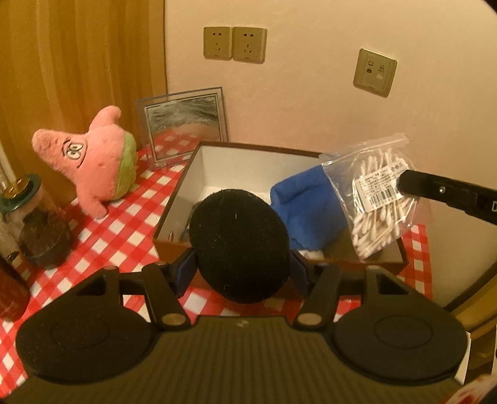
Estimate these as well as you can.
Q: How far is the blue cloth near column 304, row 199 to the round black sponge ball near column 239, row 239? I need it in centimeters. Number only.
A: 30.0
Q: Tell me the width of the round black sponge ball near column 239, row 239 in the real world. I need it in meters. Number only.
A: 0.058
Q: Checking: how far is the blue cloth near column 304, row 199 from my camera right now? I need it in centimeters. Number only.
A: 41.3
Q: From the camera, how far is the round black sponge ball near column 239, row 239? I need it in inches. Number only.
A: 5.4
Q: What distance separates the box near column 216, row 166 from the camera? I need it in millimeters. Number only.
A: 470
